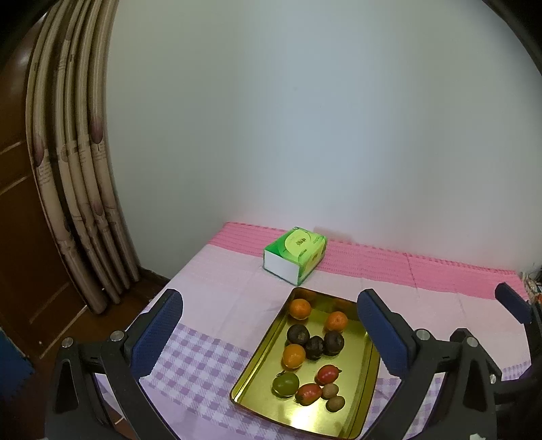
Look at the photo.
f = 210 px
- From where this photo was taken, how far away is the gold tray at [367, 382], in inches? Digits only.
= 9.0
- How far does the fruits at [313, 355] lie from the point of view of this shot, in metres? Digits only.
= 0.282
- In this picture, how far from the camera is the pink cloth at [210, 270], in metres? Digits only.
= 0.474
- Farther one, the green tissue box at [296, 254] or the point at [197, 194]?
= point at [197, 194]
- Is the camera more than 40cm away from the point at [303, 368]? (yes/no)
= No
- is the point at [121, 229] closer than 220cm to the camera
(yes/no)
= Yes
